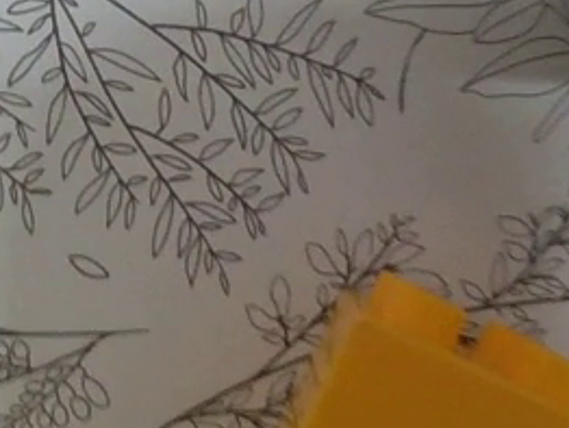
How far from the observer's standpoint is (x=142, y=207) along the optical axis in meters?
0.121

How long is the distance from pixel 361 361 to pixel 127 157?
4.9 cm

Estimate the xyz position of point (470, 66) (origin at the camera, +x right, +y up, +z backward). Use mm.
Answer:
(27, 21, -119)

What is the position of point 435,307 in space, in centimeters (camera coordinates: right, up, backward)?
(1.9, -1.2, -10.6)

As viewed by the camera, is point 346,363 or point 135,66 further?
point 135,66

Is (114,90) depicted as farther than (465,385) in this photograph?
Yes

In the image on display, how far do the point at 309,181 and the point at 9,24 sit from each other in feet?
0.153

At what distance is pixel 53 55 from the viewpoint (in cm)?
12.1

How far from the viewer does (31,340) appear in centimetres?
12.1

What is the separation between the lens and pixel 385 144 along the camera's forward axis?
0.120 m

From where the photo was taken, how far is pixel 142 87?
12.1 cm

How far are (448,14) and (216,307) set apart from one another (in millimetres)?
53

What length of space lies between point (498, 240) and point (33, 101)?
68mm

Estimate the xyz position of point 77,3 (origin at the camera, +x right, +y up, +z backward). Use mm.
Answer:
(-29, 29, -121)

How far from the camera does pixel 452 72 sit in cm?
12.0

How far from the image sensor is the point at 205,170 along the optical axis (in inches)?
4.74

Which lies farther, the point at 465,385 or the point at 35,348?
the point at 35,348

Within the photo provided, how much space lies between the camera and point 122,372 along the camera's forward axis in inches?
4.75

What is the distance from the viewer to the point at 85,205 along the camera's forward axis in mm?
121

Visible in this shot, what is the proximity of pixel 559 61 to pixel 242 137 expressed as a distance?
0.047 m

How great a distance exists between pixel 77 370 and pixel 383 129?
0.055 m
